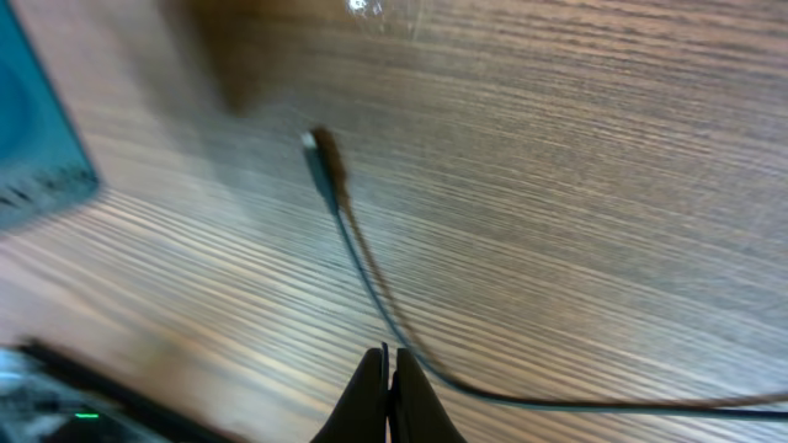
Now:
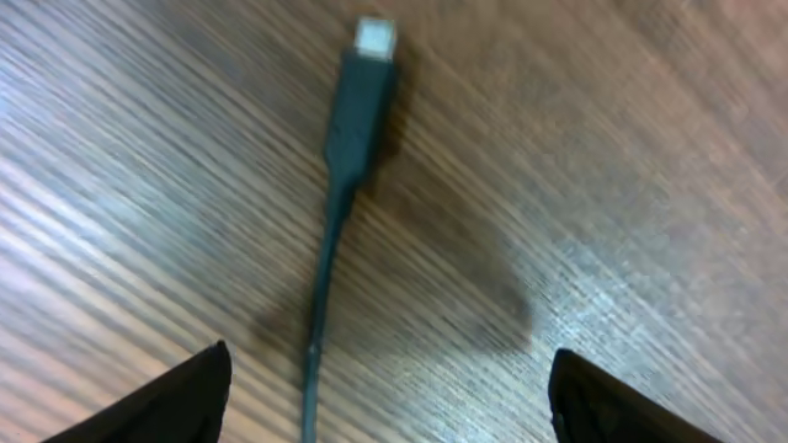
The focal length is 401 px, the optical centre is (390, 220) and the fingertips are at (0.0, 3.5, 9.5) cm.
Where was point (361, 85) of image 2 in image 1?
[312, 159]
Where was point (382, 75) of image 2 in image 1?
[315, 153]
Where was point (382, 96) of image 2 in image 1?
[321, 160]
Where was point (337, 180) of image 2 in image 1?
[327, 199]
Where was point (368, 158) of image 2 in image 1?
[330, 186]
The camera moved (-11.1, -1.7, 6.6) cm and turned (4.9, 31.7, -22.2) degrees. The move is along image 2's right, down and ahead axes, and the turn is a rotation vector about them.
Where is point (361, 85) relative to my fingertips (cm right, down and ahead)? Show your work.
In image 1: (312, 159)
Lens distortion: small
Corrected for the turn = (312, 159) rotated by (-4.9, -31.7, 22.2) degrees = (67, 97)
Disparity in x = 67 - 361 = -294 px
Pixels from centre = 67 - 390 = -323 px
Depth = (focal length * move right - pixels from centre * move ahead) / disparity = (401 * (-11.1) - (-323) * 6.6) / (-294) = (-4451.1 - (-2131.8)) / (-294) = -2319.3 / (-294) = 7.9 cm
Right of the camera = (x - centre x) * depth / focal length = (361 - 390) * 7.9 / 401 = -0.6 cm
Down from the camera = (y - centre y) * depth / focal length = (85 - 220) * 7.9 / 401 = -2.7 cm
From the fingertips = (right, down, depth) - fingertips = (-0.6, -2.7, 7.9) - (0.0, 3.5, 9.5) = (-0.6, -6.2, -1.6) cm
Between the fingers? no
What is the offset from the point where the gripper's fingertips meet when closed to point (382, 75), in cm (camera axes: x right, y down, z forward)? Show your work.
In image 1: (315, 153)
Lens distortion: small
Corrected for the turn = (315, 153) rotated by (-4.9, -31.7, 22.2) degrees = (75, 93)
Disparity in x = 75 - 382 = -307 px
Pixels from centre = 75 - 390 = -315 px
Depth = (focal length * move right - pixels from centre * move ahead) / disparity = (401 * (-11.1) - (-315) * 6.6) / (-307) = (-4451.1 - (-2079)) / (-307) = -2372.1 / (-307) = 7.7 cm
Right of the camera = (x - centre x) * depth / focal length = (382 - 390) * 7.7 / 401 = -0.2 cm
Down from the camera = (y - centre y) * depth / focal length = (75 - 220) * 7.7 / 401 = -2.8 cm
From the fingertips = (right, down, depth) - fingertips = (-0.2, -2.8, 7.7) - (0.0, 3.5, 9.5) = (-0.2, -6.3, -1.8) cm
Between the fingers? no
